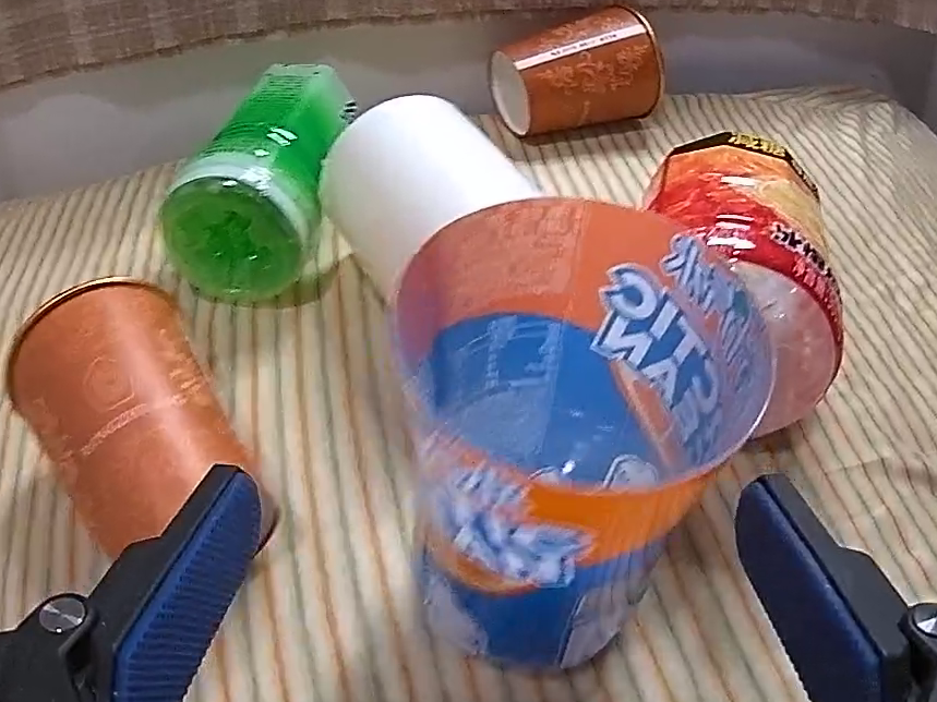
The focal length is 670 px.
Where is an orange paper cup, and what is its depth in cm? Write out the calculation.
Pixel: (595, 69)
Endpoints: (560, 25), (593, 125)
Span in the image = √((593 − 560)² + (125 − 25)²) = 105 px
Real span ≈ 6.0 cm
Depth = focal length × real span / span in the image = 670 × 6.0 / 105 = 38.3 cm
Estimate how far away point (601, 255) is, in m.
0.119
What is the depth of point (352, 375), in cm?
25.5
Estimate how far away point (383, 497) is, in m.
0.219
